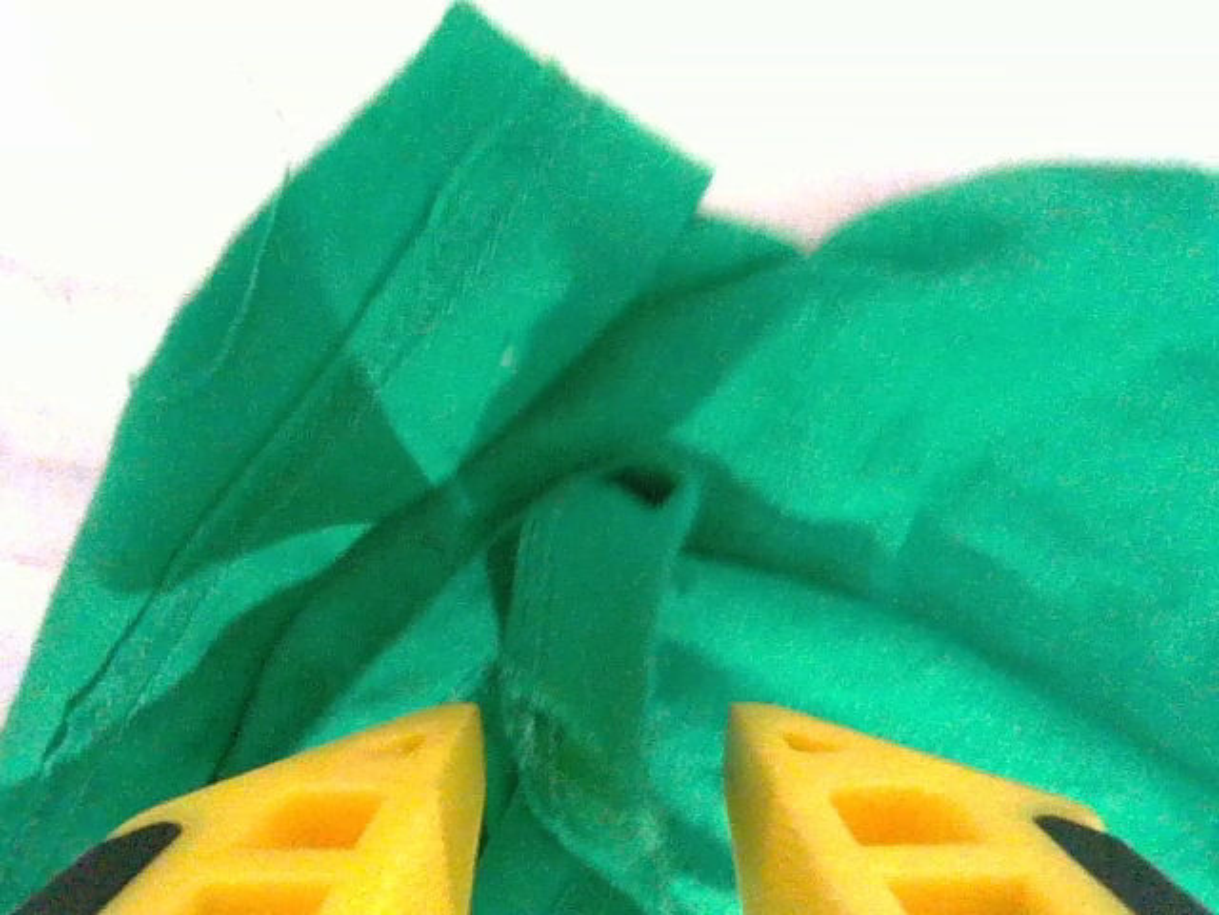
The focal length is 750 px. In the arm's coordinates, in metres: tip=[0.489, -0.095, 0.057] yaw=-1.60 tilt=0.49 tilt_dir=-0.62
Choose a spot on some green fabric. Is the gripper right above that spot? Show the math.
Green fabric: at (522, 437)
Where the gripper would land: (552, 669)
Error right in the picture: about -0.004 m
Error up in the picture: about 0.038 m
Picture right, in the arm's axes = (cos(yaw), sin(yaw)) = (cos(-1.60), sin(-1.60)) = (-0.029, -1.000)
Picture up, in the arm's axes = (-sin(yaw), cos(yaw)) = (1.000, -0.029)
Move = error right * picture right + error up * picture up = -0.004 * (-0.029, -1.000) + 0.038 * (1.000, -0.029) = (0.038, 0.003) m
Target = tip + move = (0.489, -0.095) + (0.038, 0.003) = (0.527, -0.092) m
Length of the move = sqrt(0.038^2 + 0.003^2) = 0.038 m
Lined up (within 0.02 m)? 0.038 >= 0.02, so no
